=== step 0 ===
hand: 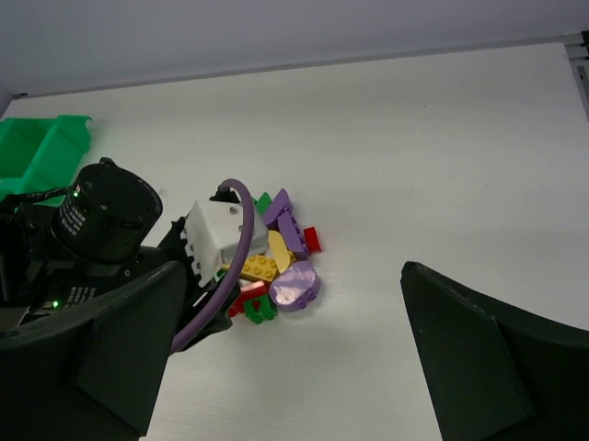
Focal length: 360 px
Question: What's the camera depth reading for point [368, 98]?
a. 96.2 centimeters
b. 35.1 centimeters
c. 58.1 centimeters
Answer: c

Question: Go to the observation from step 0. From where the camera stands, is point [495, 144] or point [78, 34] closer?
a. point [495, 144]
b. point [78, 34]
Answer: a

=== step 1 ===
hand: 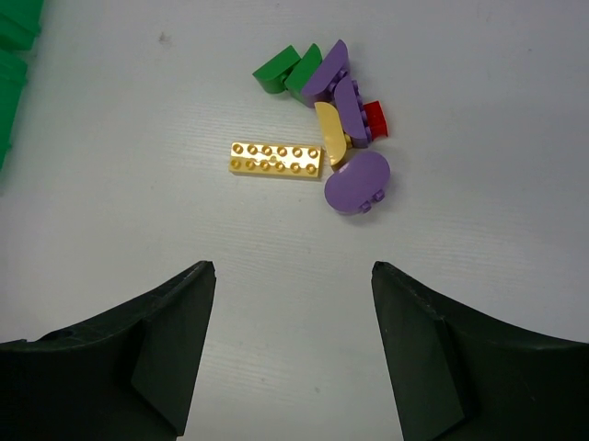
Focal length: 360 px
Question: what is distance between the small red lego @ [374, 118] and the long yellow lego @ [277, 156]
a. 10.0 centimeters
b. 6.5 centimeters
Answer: a

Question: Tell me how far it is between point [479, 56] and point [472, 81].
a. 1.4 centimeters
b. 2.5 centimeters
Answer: b

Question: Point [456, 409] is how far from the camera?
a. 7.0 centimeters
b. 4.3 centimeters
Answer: a

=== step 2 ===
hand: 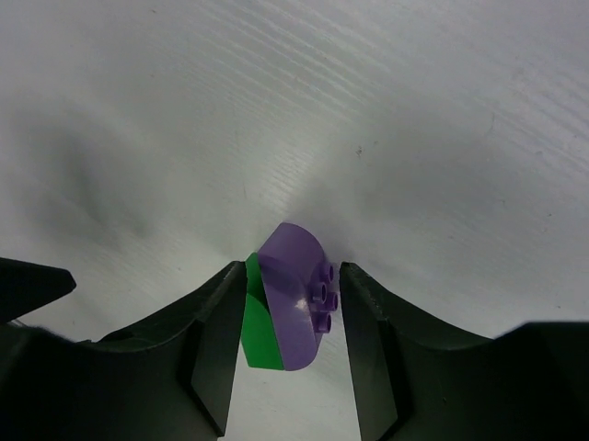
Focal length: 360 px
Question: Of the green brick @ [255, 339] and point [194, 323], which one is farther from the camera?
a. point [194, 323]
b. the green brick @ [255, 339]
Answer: b

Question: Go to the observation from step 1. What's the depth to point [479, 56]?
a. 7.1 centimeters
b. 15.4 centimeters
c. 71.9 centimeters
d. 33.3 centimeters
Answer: d

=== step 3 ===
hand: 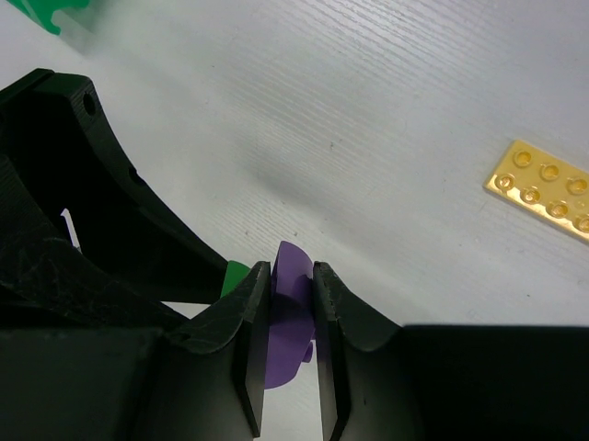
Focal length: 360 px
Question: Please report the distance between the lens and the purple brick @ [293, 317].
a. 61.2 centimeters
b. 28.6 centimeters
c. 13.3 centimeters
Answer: c

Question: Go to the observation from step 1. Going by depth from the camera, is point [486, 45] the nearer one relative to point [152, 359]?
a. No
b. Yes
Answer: a

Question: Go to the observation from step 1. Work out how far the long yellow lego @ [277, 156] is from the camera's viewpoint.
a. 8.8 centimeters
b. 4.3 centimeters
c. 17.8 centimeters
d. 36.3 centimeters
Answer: d

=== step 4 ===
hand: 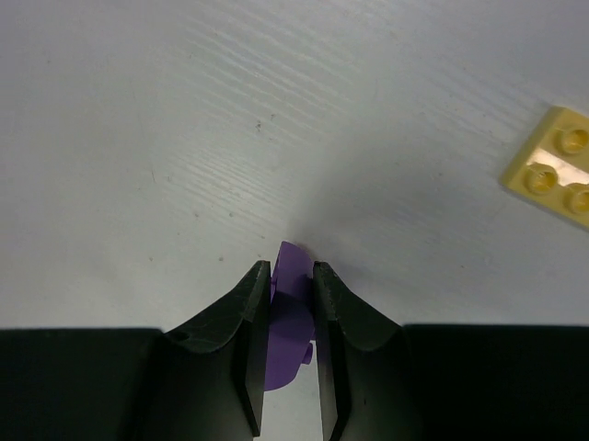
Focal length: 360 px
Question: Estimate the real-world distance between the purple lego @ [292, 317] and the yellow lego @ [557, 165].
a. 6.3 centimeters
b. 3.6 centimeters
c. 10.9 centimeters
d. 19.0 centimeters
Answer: c

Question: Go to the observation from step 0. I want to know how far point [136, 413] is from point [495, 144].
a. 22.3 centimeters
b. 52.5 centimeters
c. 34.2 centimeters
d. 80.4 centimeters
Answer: b

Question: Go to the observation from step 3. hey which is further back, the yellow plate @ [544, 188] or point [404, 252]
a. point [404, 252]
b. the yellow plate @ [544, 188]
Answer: a

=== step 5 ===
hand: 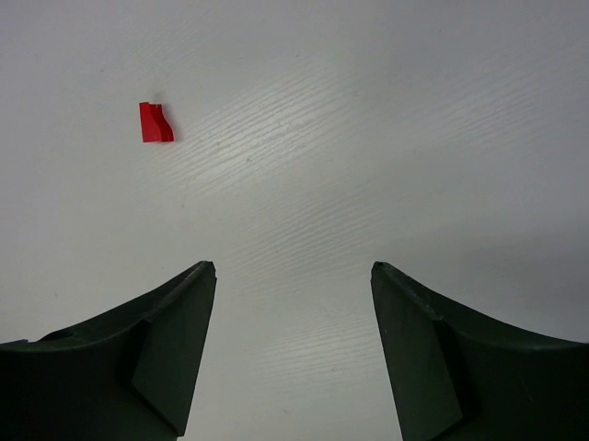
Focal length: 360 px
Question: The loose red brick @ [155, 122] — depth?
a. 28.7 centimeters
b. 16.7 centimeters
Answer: a

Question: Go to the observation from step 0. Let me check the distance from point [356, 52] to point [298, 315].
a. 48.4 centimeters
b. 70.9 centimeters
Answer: a

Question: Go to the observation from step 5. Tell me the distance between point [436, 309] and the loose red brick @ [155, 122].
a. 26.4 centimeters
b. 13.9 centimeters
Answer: a

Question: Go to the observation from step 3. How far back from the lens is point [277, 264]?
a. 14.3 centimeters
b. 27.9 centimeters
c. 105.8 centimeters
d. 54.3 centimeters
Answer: a

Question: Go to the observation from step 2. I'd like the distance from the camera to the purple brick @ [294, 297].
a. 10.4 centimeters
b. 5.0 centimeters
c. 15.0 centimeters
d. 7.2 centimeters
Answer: c

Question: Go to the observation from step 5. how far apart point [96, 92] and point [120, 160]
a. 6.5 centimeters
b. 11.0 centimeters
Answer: a

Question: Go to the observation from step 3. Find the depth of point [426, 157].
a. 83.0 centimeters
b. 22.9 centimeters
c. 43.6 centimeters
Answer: b

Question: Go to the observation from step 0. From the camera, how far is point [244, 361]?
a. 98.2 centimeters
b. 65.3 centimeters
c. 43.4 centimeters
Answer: c

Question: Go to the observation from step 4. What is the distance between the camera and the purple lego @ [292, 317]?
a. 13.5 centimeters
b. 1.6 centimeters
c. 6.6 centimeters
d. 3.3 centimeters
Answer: a

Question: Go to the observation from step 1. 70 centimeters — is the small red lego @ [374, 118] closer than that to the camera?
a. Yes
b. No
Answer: a

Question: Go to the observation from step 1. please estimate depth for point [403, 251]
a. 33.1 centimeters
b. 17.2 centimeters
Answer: a

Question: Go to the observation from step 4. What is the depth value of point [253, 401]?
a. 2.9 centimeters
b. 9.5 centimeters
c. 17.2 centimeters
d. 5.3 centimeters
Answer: b

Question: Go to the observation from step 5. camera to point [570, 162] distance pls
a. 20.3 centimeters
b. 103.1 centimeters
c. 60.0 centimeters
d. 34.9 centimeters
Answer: a

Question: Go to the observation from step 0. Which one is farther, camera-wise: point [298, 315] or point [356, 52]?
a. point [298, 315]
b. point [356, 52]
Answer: b

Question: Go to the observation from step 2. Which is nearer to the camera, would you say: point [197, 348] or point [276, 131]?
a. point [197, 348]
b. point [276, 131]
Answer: a

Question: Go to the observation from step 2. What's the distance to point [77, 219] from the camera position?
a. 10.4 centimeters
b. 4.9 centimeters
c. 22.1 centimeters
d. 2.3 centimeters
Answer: c

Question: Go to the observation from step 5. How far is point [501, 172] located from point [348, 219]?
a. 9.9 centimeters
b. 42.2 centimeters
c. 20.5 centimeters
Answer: a

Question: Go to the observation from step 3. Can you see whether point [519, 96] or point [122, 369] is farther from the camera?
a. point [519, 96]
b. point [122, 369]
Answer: a

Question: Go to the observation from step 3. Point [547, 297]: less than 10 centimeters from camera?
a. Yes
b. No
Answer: b

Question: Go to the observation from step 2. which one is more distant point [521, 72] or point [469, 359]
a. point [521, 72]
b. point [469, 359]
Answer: a

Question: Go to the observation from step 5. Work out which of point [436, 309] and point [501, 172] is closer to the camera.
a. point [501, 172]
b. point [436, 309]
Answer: b

